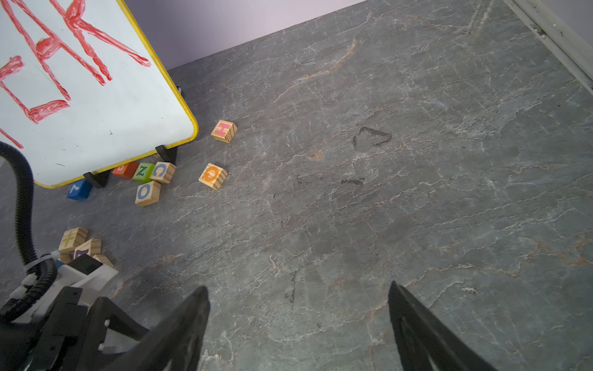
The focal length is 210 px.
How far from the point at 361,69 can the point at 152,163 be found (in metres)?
0.369

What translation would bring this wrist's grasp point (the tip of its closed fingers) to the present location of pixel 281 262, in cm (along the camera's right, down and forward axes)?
(-1.9, 3.8, 14.6)

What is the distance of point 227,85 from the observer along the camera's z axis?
405mm

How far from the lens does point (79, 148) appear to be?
33.9 cm

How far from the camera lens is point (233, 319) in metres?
0.229

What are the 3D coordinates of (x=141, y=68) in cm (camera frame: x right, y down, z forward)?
(-20.7, -13.7, 27.4)

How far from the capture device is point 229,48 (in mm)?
458

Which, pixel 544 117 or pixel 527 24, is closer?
pixel 544 117

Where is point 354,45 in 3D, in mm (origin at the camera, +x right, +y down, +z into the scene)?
(98, -219, 360)

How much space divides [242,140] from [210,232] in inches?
5.51

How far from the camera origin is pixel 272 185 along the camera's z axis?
0.940 feet

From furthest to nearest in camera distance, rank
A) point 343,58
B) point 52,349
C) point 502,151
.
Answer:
point 343,58 > point 502,151 > point 52,349

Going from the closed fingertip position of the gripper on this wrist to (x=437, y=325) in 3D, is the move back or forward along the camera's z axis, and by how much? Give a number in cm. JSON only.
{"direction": "back", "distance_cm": 2.7}

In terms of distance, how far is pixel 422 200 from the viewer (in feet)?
0.755

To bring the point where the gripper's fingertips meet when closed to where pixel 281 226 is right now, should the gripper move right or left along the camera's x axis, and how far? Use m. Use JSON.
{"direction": "left", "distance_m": 0.021}

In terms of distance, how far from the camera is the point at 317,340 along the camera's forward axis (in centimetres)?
20.2

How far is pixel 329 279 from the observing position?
221 mm

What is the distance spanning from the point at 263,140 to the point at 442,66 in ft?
0.908

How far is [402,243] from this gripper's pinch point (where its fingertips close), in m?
0.165

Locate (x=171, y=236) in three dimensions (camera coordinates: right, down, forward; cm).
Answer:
(-18.0, 7.3, 29.5)

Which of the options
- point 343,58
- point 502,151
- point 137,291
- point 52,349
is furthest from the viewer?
point 343,58

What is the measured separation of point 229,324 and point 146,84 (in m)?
0.306

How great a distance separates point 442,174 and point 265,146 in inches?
9.17

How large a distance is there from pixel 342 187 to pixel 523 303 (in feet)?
0.600

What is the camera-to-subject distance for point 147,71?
10.83 inches

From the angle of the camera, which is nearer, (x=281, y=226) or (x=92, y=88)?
(x=281, y=226)

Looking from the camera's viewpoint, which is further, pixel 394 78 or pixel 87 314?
pixel 394 78
